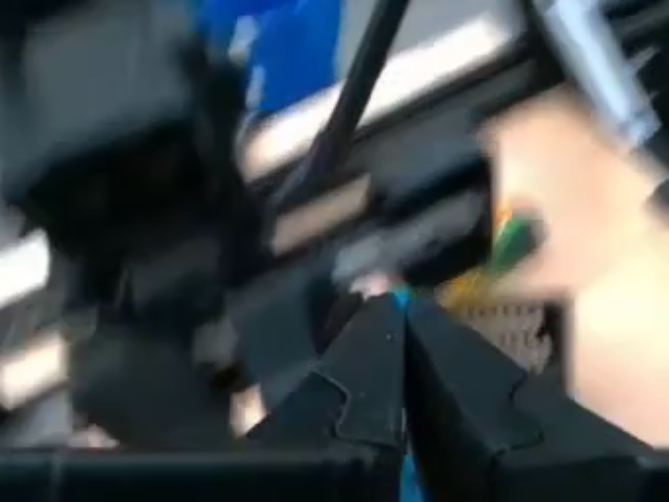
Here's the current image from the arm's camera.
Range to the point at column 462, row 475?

70 millimeters

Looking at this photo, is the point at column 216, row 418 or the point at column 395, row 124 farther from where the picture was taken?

the point at column 395, row 124

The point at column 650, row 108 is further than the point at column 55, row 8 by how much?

392 millimeters

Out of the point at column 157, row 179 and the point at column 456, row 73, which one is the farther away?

the point at column 456, row 73

